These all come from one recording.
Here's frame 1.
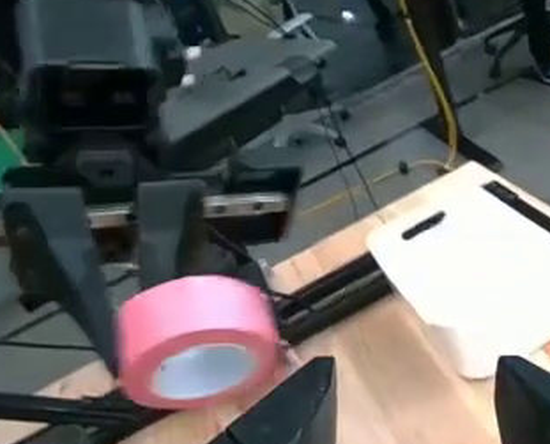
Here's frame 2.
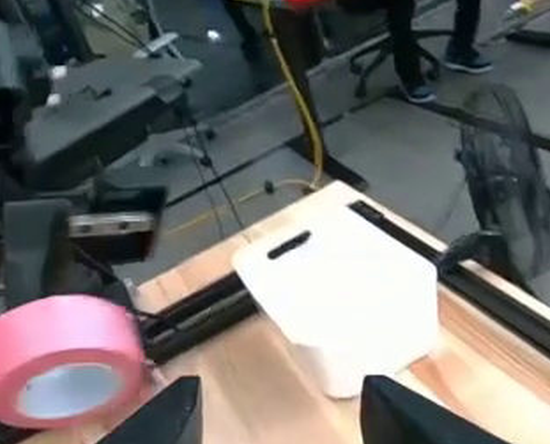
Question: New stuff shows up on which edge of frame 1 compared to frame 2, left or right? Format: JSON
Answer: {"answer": "left"}

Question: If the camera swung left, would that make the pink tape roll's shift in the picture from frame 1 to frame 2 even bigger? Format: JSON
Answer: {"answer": "no"}

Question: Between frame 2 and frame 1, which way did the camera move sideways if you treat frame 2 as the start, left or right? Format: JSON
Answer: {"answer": "left"}

